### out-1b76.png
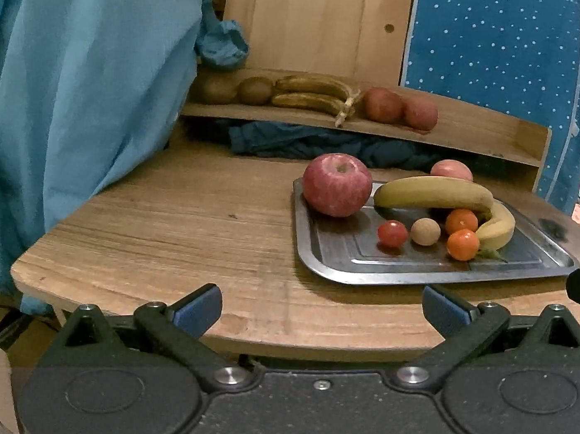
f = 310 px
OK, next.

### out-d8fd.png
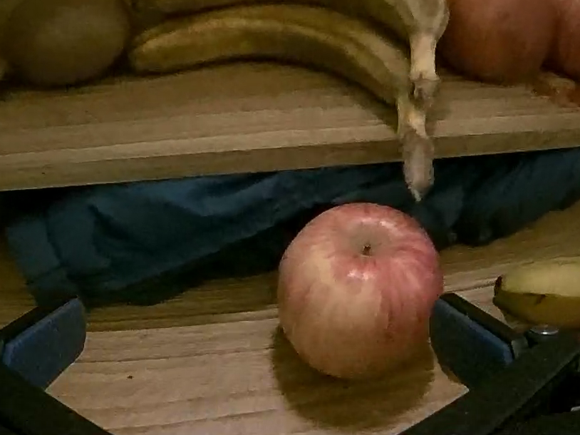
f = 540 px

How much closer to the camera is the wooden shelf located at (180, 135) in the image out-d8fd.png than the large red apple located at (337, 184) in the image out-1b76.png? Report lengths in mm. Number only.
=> 60
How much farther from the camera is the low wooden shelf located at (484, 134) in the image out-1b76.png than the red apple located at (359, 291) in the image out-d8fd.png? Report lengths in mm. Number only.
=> 401
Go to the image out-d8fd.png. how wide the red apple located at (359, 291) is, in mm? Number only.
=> 58
